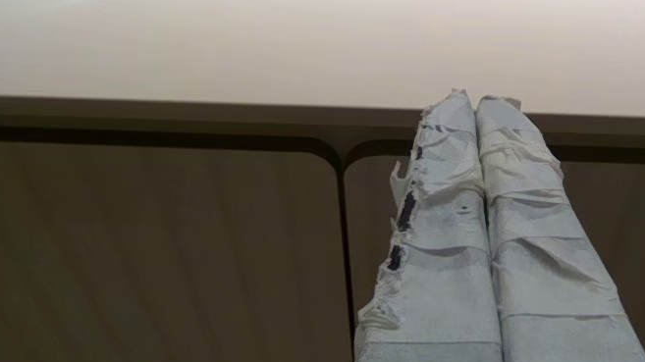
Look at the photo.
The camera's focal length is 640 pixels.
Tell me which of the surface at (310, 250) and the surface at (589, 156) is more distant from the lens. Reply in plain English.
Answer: Of the pair the surface at (310, 250) and the surface at (589, 156), the one farther out is the surface at (310, 250).
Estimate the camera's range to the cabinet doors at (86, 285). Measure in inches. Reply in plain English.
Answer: From where the picture was taken, the cabinet doors at (86, 285) is about 21.2 inches away.
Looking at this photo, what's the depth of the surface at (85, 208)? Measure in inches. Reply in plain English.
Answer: The distance between the lens and the surface at (85, 208) is 18.6 inches.
